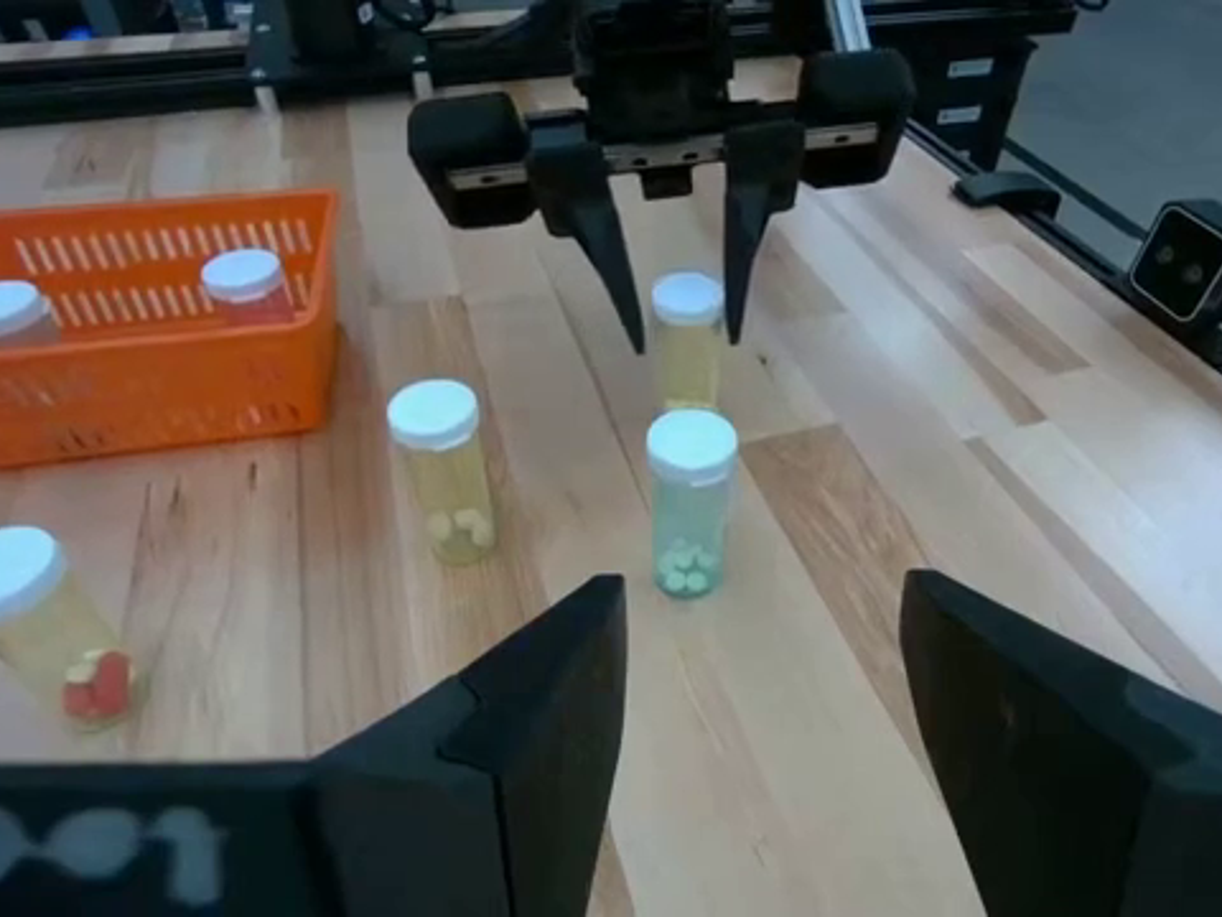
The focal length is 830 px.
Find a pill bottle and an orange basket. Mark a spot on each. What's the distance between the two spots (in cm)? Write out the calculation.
Pill bottle: pixel (428, 408), depth ≈ 24.8 cm
Orange basket: pixel (151, 380), depth ≈ 28.9 cm
Gap across the image ≈ 11.3 cm
Depth gap = 28.9 − 24.8 = 4.1 cm
Total distance = √(gap across the image² + depth gap²) = √(11.3² + 4.1²) = 12.0 cm
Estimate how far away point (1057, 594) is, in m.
0.281
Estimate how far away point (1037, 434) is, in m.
0.342
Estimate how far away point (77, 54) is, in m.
0.625
